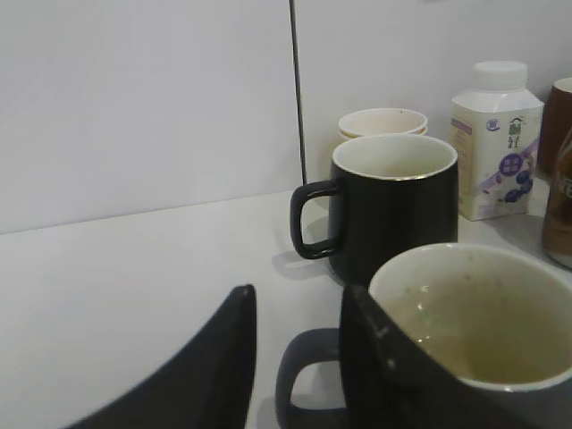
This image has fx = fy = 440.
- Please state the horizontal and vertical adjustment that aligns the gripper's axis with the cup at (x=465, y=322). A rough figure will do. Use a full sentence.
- To center the cup at (x=465, y=322) on the tool axis, the gripper moves 78 millimeters right and 48 millimeters down.
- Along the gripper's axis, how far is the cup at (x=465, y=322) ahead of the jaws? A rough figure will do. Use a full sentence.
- Moving straight along its axis, the tool tip reaches the level of the cup at (x=465, y=322) after 69 millimeters.
